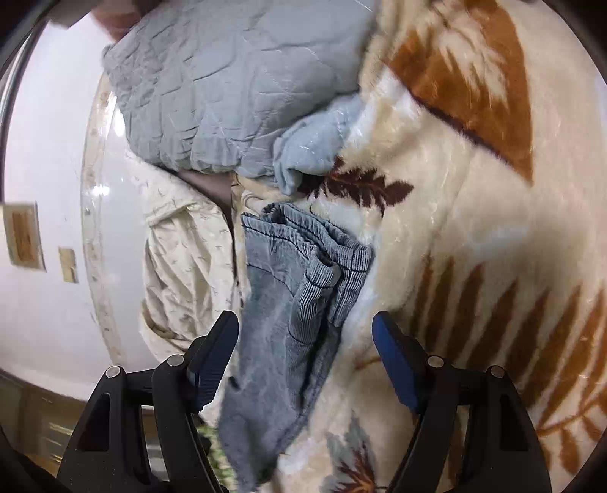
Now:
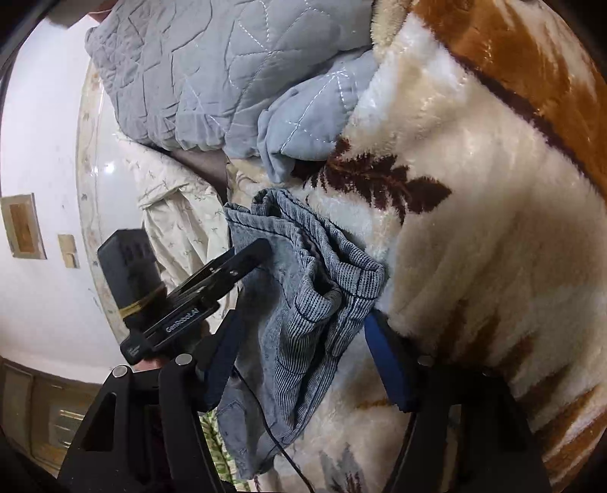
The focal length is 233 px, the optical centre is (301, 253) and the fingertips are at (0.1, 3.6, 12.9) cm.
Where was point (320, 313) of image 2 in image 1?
[325, 279]
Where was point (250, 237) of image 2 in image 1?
[258, 242]
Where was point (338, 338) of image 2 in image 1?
[339, 309]
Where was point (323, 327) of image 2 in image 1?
[326, 300]
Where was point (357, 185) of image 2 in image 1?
[350, 192]
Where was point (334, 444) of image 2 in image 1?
[340, 417]
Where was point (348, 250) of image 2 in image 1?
[343, 239]
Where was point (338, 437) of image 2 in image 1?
[344, 408]
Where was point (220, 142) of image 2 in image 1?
[237, 163]
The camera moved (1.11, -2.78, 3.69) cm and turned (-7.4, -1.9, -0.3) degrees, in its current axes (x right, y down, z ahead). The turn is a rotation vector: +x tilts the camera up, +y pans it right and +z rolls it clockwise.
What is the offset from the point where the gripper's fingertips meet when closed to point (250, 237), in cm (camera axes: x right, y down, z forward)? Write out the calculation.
In image 1: (258, 242)
Lens distortion: small
Without the rotation = (258, 242) rotated by (7.4, 1.9, 0.3) degrees = (266, 211)
Shift in y = 211 - 237 = -26 px
Pixels from centre = 211 - 253 = -42 px
Depth = (focal length * move down - pixels from centre * move ahead) / shift = (233 * (-2.78) - (-42) * 3.69) / (-26) = (-647.74 - (-154.98)) / (-26) = -492.76 / (-26) = 19.0 cm
Right of the camera = (x - centre x) * depth / focal length = (250 - 301) * 19.0 / 233 = -4.2 cm
Down from the camera = (y - centre y) * depth / focal length = (237 - 253) * 19.0 / 233 = -1.3 cm
From the fingertips = (right, down, depth) - fingertips = (-4.2, -1.3, 19.0) - (0.1, 3.6, 12.9) = (-4.3, -4.9, 6.1) cm
Between the fingers? no
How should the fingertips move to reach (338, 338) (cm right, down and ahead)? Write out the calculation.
In image 1: (339, 309)
Lens distortion: small
Without the rotation = (339, 309) rotated by (7.4, 1.9, 0.3) degrees = (346, 278)
Shift in y = 278 - 338 = -60 px
Pixels from centre = 278 - 253 = 25 px
Depth = (focal length * move down - pixels from centre * move ahead) / shift = (233 * (-2.78) - 25 * 3.69) / (-60) = (-647.74 - 92.25) / (-60) = -739.99 / (-60) = 12.3 cm
Right of the camera: about 2.1 cm
Down from the camera: about 4.8 cm
From the fingertips = (right, down, depth) - fingertips = (2.1, 4.8, 12.3) - (0.1, 3.6, 12.9) = (2.0, 1.2, -0.6) cm
Between the fingers? yes
